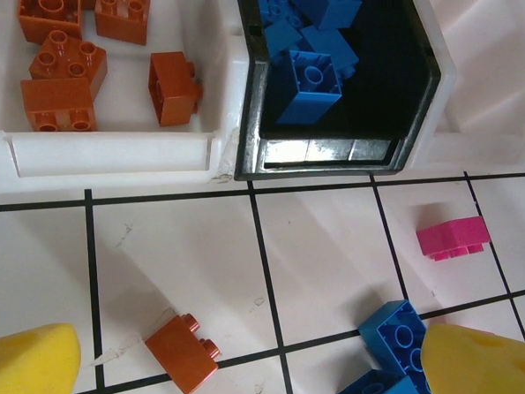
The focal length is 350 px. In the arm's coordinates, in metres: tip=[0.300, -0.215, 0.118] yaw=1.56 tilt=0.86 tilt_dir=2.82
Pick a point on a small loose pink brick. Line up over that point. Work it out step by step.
Small loose pink brick: at (453, 238)
Where the gripper would land: (193, 340)
Gap right in the picture ≈ 0.173 m
Gap up in the picture ≈ 0.063 m
Picture right, in the arm's axes = (cos(yaw), sin(yaw)) = (cos(1.56), sin(1.56)) = (0.011, 1.000)
Picture up, in the arm's axes = (-sin(yaw), cos(yaw)) = (-1.000, 0.011)
Move = gap right · picture right + gap up · picture up = 0.173 · (0.011, 1.000) + 0.063 · (-1.000, 0.011) = (-0.061, 0.174) m
Target = tip + move = (0.300, -0.215) + (-0.061, 0.174) = (0.239, -0.041) m
Distance to move = √((-0.061)² + 0.174²) = 0.184 m
Lined up before moving (within 0.02 m)? 0.184 ≥ 0.02, so no
